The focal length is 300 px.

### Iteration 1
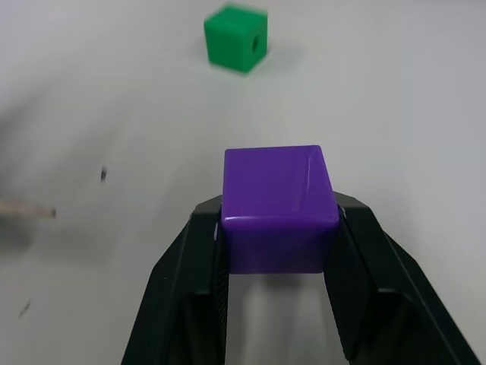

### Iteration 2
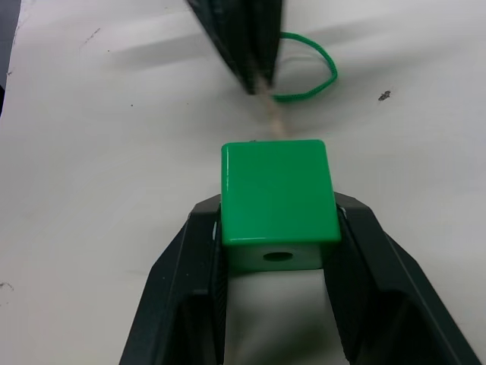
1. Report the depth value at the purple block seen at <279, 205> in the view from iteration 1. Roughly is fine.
It's 73 millimetres away.
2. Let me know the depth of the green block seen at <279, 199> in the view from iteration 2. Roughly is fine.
Maybe 68 millimetres.
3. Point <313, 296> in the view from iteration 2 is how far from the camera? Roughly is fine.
Close to 82 millimetres.
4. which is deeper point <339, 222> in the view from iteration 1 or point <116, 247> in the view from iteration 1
Looks like point <116, 247> in the view from iteration 1.
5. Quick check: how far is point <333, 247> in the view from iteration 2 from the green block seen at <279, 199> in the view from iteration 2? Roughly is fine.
Best guess: 17 millimetres.
